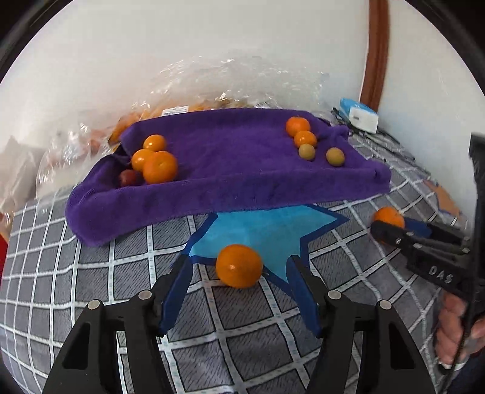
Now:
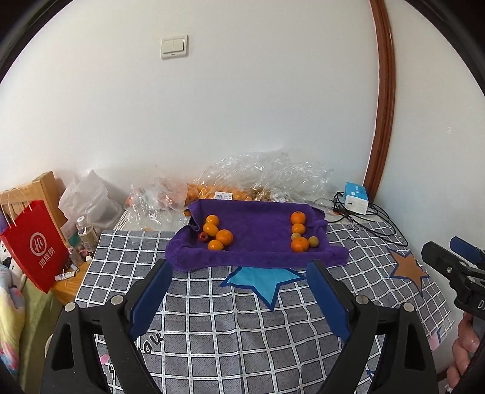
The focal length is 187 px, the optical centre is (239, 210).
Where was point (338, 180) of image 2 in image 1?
[330, 97]
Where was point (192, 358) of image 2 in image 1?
out of view
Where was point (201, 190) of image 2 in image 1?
[142, 113]
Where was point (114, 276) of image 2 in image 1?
[20, 277]
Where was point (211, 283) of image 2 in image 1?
[154, 262]
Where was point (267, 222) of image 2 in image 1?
[249, 136]
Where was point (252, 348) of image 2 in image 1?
out of view
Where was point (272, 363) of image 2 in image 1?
out of view
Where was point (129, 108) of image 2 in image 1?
[51, 47]
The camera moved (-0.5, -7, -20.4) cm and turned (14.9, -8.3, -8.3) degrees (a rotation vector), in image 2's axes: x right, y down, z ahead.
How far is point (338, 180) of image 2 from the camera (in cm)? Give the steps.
In image 1: (330, 97)
Lens distortion: too large to triangulate
Depth ≈ 69.5 cm
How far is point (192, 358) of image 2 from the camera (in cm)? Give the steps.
In image 1: out of view, so can't triangulate
Depth ≈ 20.5 cm
